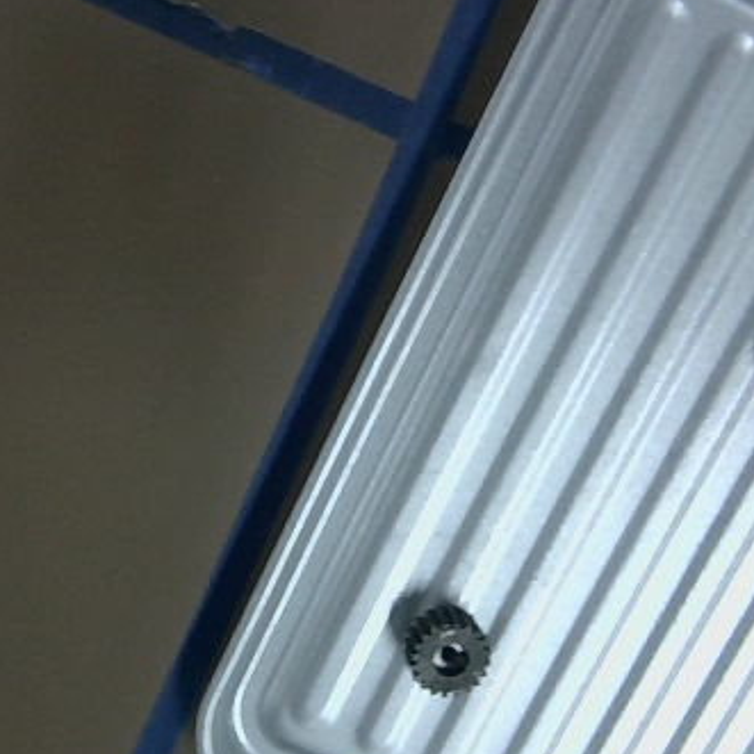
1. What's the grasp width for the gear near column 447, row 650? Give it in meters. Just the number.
0.021
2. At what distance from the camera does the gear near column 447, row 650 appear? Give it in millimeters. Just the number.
280
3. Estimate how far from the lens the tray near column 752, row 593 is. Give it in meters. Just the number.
0.284
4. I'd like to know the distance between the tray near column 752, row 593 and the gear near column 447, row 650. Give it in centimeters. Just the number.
8.4
